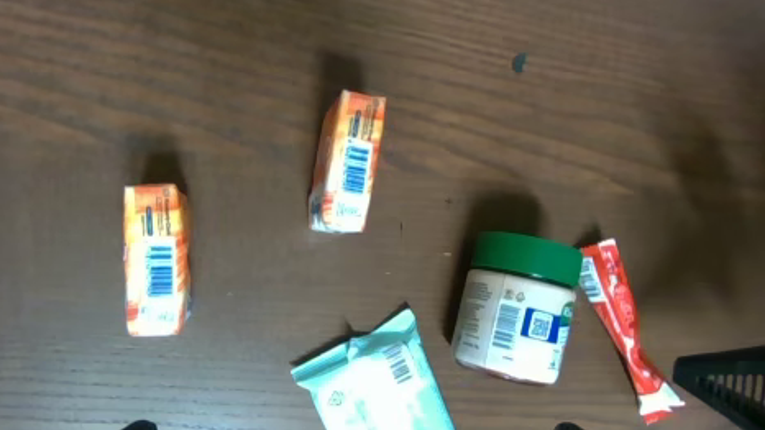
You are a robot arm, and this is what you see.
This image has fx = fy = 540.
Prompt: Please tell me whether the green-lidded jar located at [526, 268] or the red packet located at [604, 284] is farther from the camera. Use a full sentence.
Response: Depth comparison of the green-lidded jar located at [526, 268] and the red packet located at [604, 284]: the farther is the red packet.

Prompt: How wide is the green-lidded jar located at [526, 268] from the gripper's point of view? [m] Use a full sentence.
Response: The real width of the green-lidded jar located at [526, 268] is roughly 0.063 m.

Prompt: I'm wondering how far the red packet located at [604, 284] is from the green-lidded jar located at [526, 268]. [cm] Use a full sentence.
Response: Measured in 3D, the distance from the green-lidded jar located at [526, 268] to the red packet located at [604, 284] is 11.6 cm.

